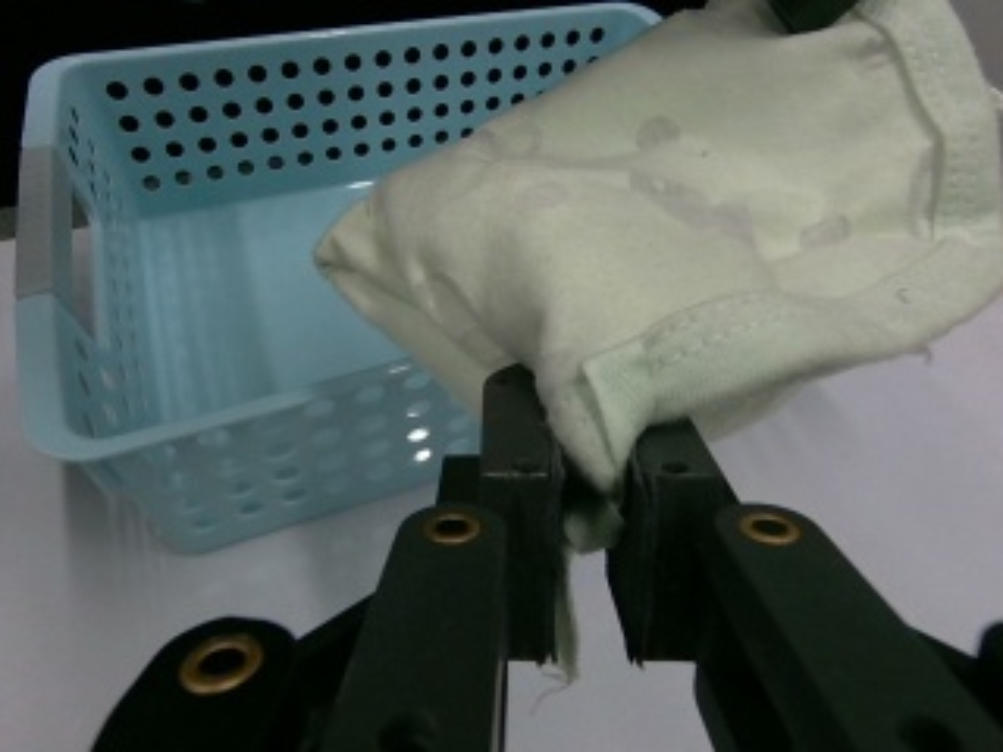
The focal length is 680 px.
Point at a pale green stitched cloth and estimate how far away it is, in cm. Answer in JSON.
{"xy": [697, 236], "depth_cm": 9.9}
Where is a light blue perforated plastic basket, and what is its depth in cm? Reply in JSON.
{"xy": [239, 205], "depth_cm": 35.5}
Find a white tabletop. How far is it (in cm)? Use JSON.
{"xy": [951, 518], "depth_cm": 27.0}
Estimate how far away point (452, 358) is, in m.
0.124
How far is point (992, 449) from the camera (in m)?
0.293
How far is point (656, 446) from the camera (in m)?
0.085
